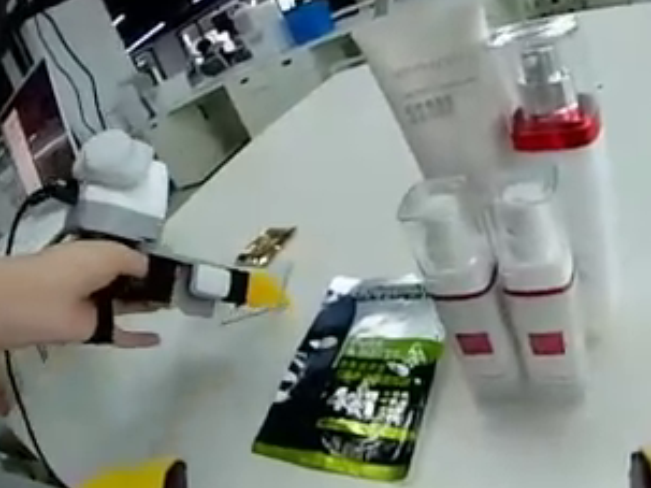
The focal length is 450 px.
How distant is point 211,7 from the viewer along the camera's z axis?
5.239 meters

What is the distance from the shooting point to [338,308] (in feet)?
1.126

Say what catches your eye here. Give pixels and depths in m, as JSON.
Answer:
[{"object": "white tube", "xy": [450, 93], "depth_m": 0.185}, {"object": "red collar", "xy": [557, 132], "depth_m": 0.157}]

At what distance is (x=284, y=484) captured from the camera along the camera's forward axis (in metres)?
0.236

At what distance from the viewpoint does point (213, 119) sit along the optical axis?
3.820m

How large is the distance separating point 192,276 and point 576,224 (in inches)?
10.07

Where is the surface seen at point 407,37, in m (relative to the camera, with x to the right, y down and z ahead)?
(0.033, -0.091, 0.181)

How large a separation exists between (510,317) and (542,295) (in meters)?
0.022

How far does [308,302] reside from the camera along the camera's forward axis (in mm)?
375

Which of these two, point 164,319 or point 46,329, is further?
point 164,319

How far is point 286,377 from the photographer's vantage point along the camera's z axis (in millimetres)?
308

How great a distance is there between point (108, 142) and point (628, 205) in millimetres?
381

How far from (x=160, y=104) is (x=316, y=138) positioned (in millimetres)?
3404

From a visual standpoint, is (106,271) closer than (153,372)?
Yes

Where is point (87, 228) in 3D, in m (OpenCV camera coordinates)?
(-0.170, -0.012, 0.289)

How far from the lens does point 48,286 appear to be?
25.1 cm

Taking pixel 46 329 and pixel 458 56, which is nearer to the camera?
pixel 458 56

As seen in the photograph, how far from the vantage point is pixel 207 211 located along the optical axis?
2.340 ft
